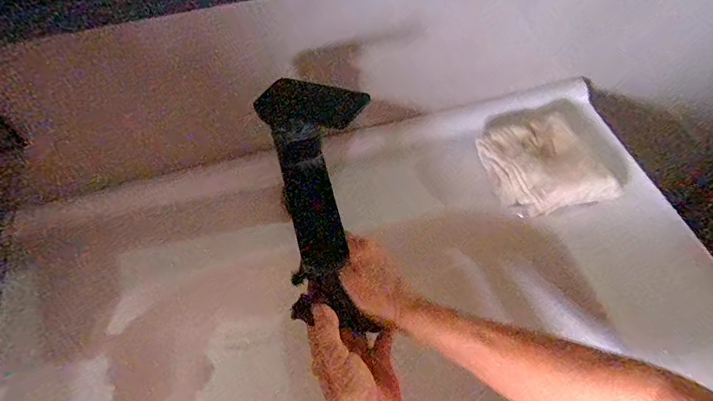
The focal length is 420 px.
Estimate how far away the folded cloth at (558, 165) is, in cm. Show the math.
Edges: (500, 202), (615, 174)
Physical span ≈ 14.2 cm
Apparent span = √((615 − 500)² + (202 − 174)²) = 118 px
Depth = focal length × physical span / apparent span = 420 × 14.2 / 118 = 50.5 cm
